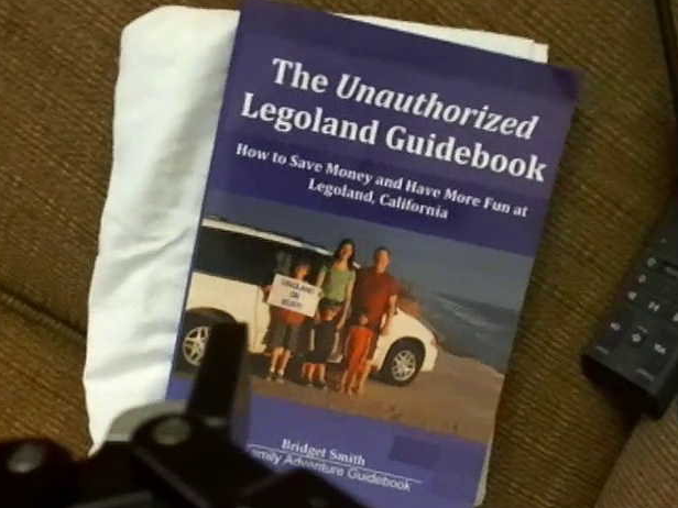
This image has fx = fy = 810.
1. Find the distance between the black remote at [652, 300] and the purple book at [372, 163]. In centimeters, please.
Straight line: 14.6 cm.
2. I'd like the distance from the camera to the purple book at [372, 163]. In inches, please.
Its depth is about 14.5 in.
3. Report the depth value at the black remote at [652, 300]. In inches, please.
15.1 in.
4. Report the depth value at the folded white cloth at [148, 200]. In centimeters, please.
Estimated at 36.6 cm.
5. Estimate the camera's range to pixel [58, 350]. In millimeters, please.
Roughly 414 mm from the viewpoint.
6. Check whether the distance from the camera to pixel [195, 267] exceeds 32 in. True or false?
False
